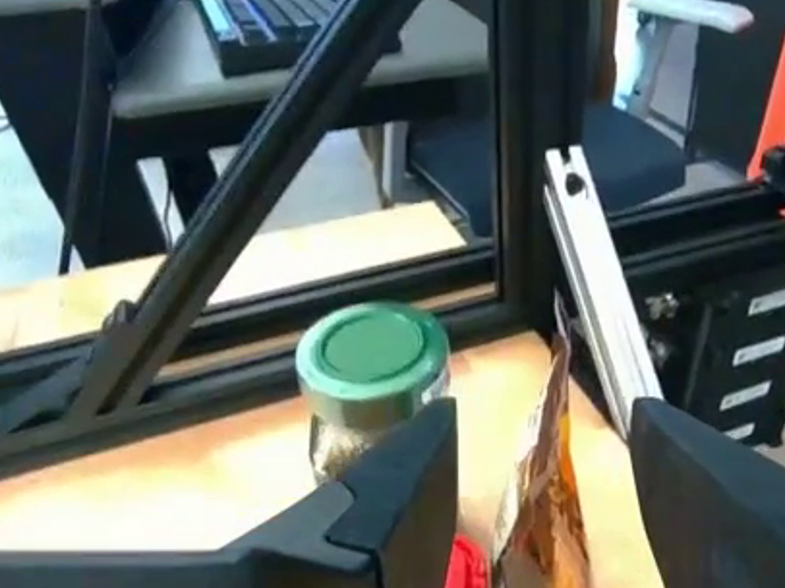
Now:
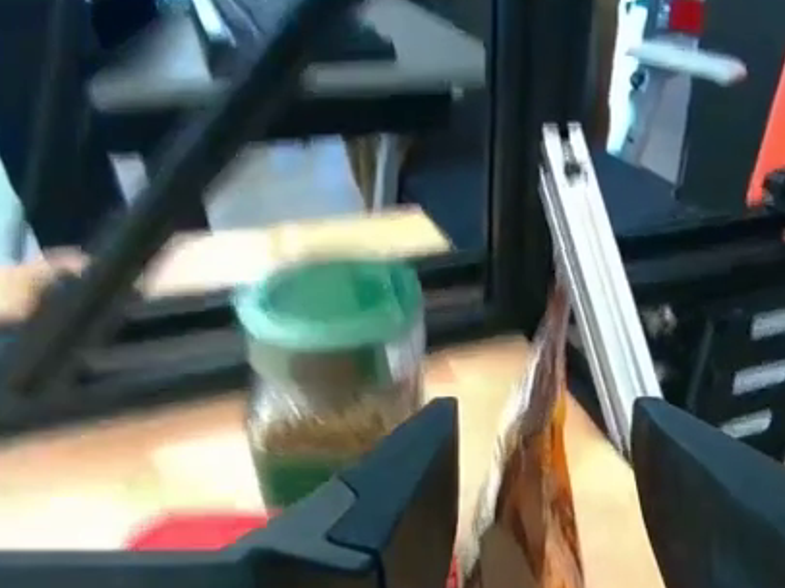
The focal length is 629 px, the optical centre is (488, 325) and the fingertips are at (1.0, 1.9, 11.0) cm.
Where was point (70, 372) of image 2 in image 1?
[139, 390]
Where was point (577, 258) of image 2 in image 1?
[579, 263]
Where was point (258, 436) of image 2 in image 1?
[320, 465]
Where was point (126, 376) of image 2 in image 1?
[186, 385]
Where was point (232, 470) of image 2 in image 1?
[282, 475]
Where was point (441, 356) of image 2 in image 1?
[459, 354]
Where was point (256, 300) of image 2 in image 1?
[313, 356]
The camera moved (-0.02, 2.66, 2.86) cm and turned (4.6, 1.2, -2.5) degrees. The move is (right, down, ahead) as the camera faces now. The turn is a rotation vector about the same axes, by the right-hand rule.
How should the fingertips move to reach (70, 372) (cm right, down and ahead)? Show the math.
Match in image 1: (139, 390)
Lens distortion: small
With the camera's turn undone = (139, 390) rotated by (-4.6, -1.2, 2.5) degrees = (114, 427)
Parallax in y = 427 - 372 = 55 px
Pixels from centre = 427 - 325 = 102 px
Depth = (focal length * move down - pixels from centre * move ahead) / parallax = (629 * 2.66 - 102 * 2.86) / 55 = (1673.14 - 291.72) / 55 = 1381.42 / 55 = 25.1 cm
Right of the camera ≈ -16.9 cm
Down from the camera ≈ 1.9 cm
Offset = (right, down, depth) - fingertips = (-16.9, 1.9, 25.1) - (1.0, 1.9, 11.0) = (-17.9, 0.0, 14.1) cm
Is that point where the fingertips would close? no
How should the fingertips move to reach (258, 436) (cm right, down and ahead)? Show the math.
Match in image 1: (320, 465)
Lens distortion: small
With the camera's turn undone = (320, 465) rotated by (-4.6, -1.2, 2.5) degrees = (295, 512)
Parallax in y = 512 - 436 = 76 px
Pixels from centre = 512 - 325 = 187 px
Depth = (focal length * move down - pixels from centre * move ahead) / parallax = (629 * 2.66 - 187 * 2.86) / 76 = (1673.14 - 534.82) / 76 = 1138.32 / 76 = 15.0 cm
Right of the camera = (x - centre x) * depth / focal length = (258 - 488) * 15.0 / 629 = -5.5 cm
Down from the camera = (y - centre y) * depth / focal length = (436 - 325) * 15.0 / 629 = 2.6 cm
Offset = (right, down, depth) - fingertips = (-5.5, 2.6, 15.0) - (1.0, 1.9, 11.0) = (-6.5, 0.7, 4.0) cm
Is that point where the fingertips would close? no
